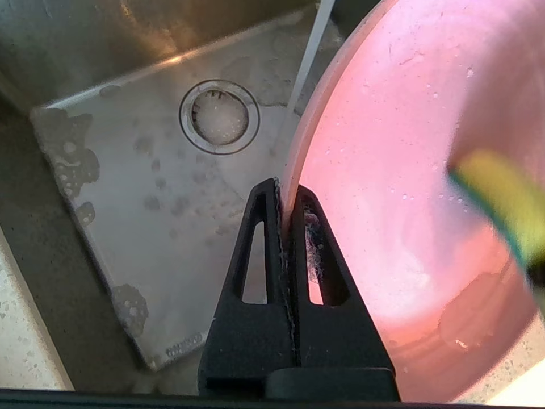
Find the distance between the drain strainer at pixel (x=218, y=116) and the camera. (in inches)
21
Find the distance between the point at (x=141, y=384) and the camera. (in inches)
16
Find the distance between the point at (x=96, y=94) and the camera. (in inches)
20
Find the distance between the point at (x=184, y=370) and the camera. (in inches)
18
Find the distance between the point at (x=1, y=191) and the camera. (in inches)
12
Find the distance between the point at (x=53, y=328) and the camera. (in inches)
10
